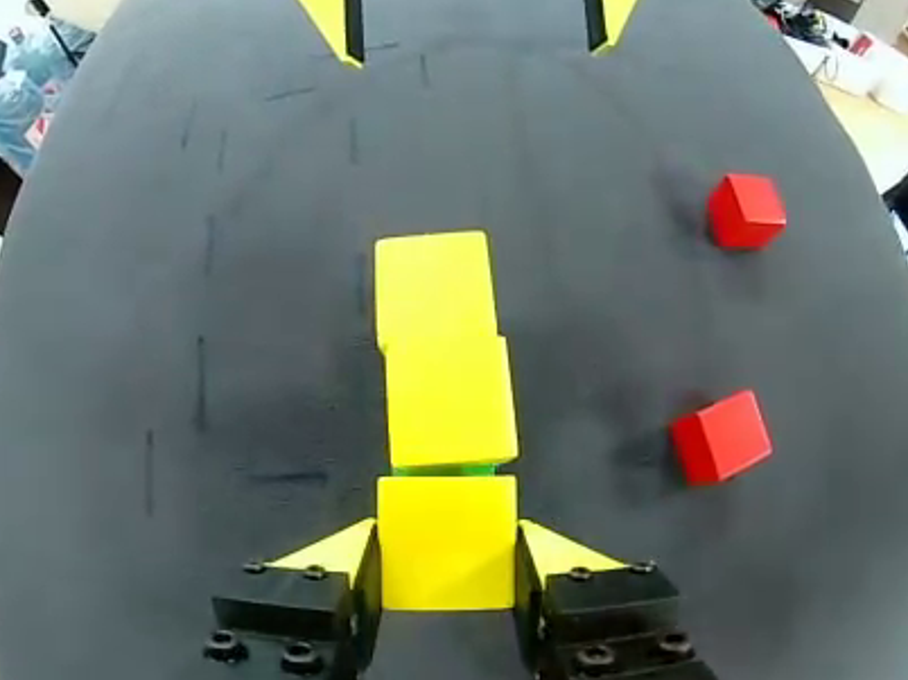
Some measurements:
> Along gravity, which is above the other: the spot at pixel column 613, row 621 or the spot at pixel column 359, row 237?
The spot at pixel column 613, row 621.
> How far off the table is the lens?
201 mm.
